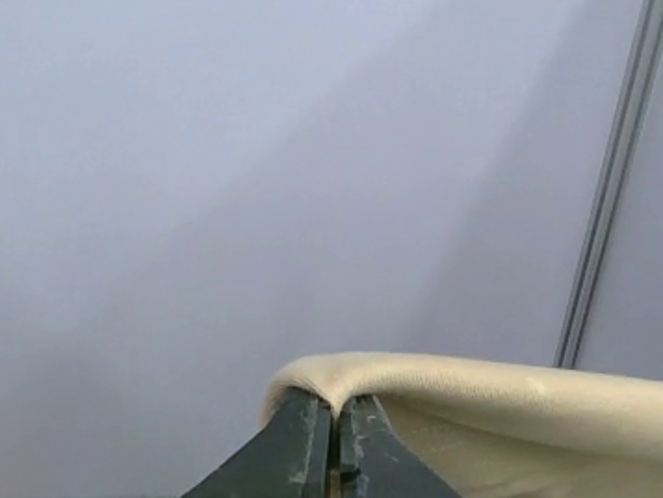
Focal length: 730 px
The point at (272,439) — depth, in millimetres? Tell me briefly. The camera sees the point at (272,439) at a depth of 103 millimetres.
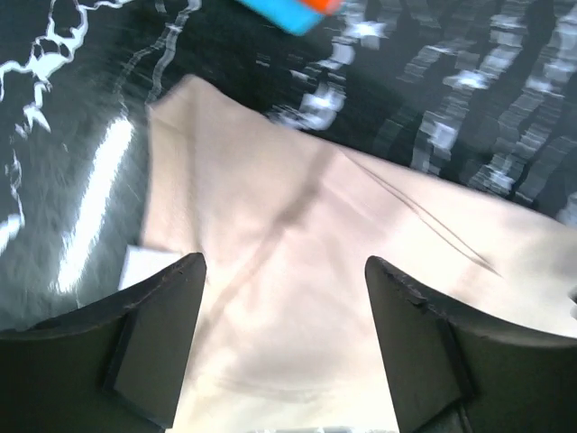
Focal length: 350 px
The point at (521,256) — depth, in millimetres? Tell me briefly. The camera sees the point at (521,256) at a depth of 288 millimetres.
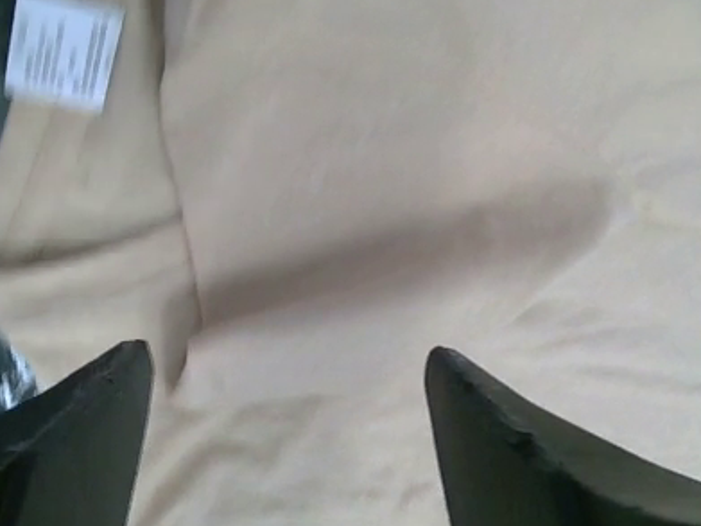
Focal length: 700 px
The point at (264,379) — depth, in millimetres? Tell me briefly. The camera sees the point at (264,379) at a depth of 280 millimetres.
